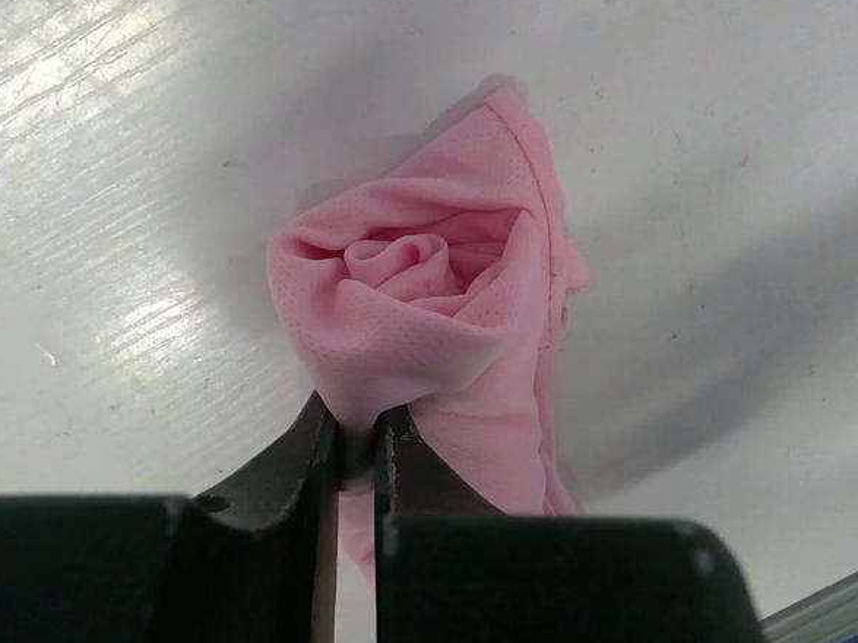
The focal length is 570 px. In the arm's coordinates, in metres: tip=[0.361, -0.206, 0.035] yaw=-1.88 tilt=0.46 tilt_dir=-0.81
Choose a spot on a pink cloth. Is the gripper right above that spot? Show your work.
Pink cloth: pixel (421, 285)
Spot straight below the gripper: (350, 356)
Error right in the image ≈ 0.014 m
Error up in the image ≈ 0.031 m
Image right, in the arm's axes = (cos(yaw), sin(yaw)) = (cos(-1.88), sin(-1.88)) = (-0.304, -0.953)
Image up, in the arm's axes = (-sin(yaw), cos(yaw)) = (0.953, -0.304)
Move = error right × image right + error up × image up = 0.014 × (-0.304, -0.953) + 0.031 × (0.953, -0.304) = (0.025, -0.023) m
New position = tip + move = (0.361, -0.206) + (0.025, -0.023) = (0.386, -0.229) m
Distance to move = √(0.025² + (-0.023)²) = 0.034 m
Lined up (within 0.02 m)? 0.034 ≥ 0.02, so no
